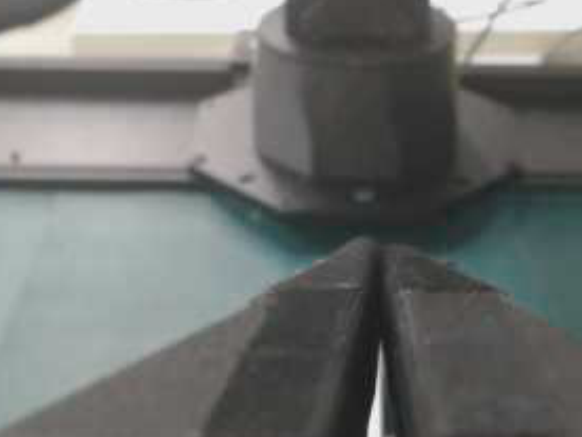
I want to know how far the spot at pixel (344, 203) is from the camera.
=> 66.0 cm
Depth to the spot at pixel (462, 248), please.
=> 65.9 cm
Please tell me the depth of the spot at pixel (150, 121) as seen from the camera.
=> 77.2 cm
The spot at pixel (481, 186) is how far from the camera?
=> 67.8 cm
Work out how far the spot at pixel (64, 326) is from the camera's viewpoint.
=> 62.2 cm
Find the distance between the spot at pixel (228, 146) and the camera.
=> 70.9 cm
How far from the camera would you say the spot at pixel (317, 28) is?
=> 65.2 cm
